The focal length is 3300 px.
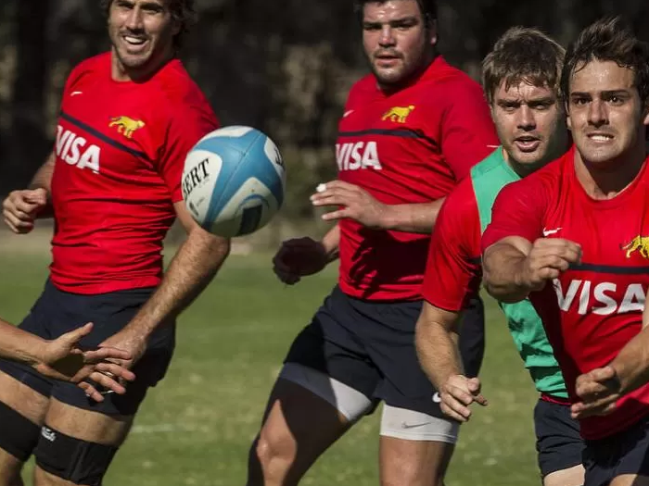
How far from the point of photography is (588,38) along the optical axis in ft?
34.0

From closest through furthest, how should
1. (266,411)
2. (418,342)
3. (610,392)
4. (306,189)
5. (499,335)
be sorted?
(610,392) < (418,342) < (266,411) < (499,335) < (306,189)

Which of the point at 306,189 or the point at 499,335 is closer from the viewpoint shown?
the point at 499,335

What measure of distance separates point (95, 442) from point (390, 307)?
72.8 inches

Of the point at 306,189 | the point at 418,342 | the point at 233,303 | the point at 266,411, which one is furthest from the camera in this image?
the point at 306,189

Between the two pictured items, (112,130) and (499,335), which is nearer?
(112,130)

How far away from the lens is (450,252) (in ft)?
38.3

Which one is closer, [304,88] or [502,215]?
[502,215]

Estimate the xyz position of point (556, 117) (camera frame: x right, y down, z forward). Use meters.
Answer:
(0.86, -0.47, 12.19)

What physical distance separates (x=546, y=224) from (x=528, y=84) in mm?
1887

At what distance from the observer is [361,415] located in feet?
47.4

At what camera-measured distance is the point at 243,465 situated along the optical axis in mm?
21975

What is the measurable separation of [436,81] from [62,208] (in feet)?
5.84

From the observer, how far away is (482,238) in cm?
1035

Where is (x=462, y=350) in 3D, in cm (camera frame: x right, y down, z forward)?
(59, 46, 1409)

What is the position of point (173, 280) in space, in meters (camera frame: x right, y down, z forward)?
(-0.59, 0.14, 12.88)

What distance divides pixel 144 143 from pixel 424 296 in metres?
2.02

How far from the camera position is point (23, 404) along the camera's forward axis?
1341 cm

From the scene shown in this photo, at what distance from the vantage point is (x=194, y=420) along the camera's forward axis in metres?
25.3

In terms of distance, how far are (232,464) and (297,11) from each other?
4041 centimetres

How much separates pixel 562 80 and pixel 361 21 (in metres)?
4.18

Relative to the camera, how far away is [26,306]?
1528 inches

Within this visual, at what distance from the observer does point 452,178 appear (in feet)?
47.2
